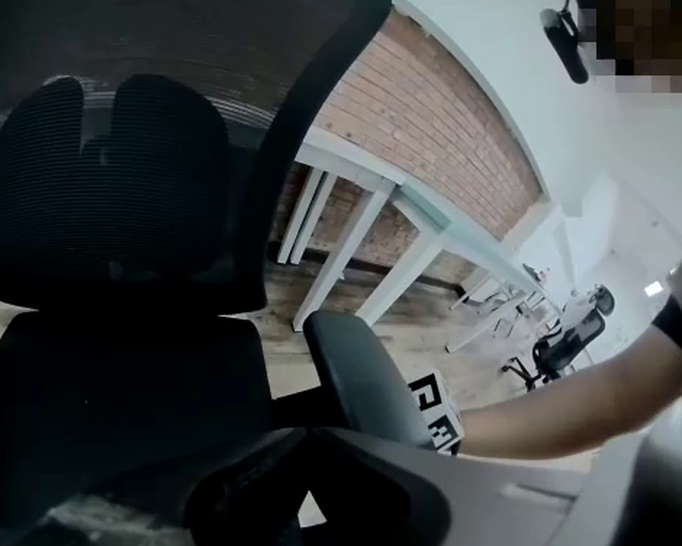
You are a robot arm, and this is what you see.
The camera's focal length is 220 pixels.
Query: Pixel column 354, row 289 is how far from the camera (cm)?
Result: approx. 147.5 centimeters
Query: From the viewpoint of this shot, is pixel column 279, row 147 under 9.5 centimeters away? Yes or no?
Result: no
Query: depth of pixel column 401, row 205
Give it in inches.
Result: approx. 24.6 inches
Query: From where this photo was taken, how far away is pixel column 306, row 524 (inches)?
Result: approx. 15.7 inches
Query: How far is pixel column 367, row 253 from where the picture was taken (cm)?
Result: approx. 159.1 centimeters
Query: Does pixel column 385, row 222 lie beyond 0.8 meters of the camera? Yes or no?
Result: yes
